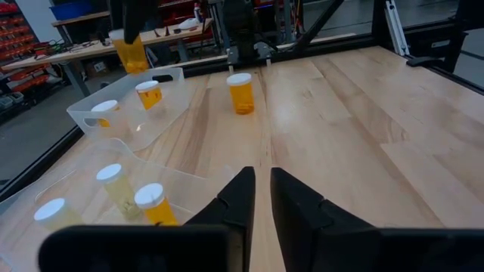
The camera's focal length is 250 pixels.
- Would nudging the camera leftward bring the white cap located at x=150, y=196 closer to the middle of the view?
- Yes.
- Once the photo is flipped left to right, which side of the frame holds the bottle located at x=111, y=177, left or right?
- Right.
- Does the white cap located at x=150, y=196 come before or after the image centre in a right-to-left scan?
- After.
